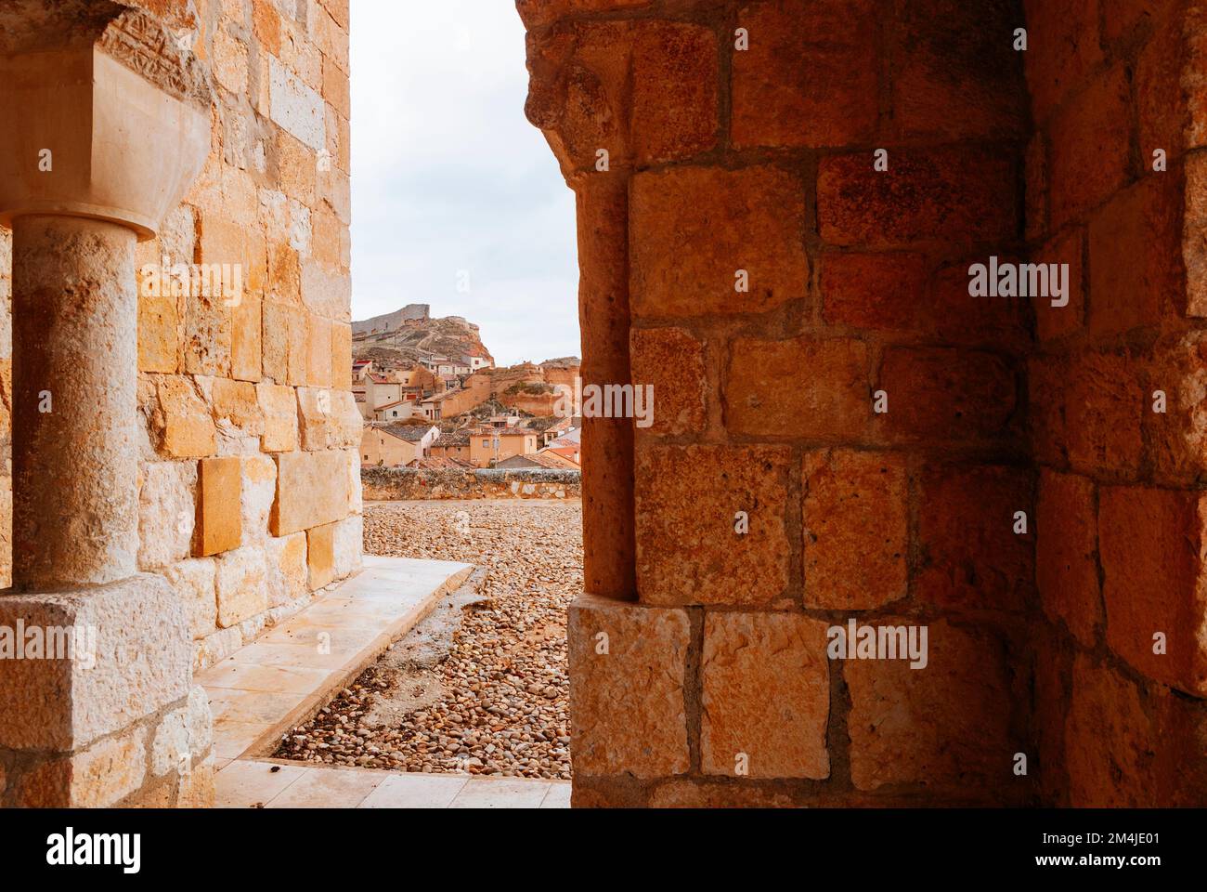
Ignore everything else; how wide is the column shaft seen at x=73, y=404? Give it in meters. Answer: 0.357
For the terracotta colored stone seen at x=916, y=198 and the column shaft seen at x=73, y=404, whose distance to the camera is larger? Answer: column shaft
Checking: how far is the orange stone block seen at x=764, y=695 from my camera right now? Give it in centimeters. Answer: 197.9
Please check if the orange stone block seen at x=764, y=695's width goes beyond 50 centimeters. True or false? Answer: false
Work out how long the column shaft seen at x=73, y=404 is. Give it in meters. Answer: 1.061
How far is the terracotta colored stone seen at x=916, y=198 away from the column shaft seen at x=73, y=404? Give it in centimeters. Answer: 234.3
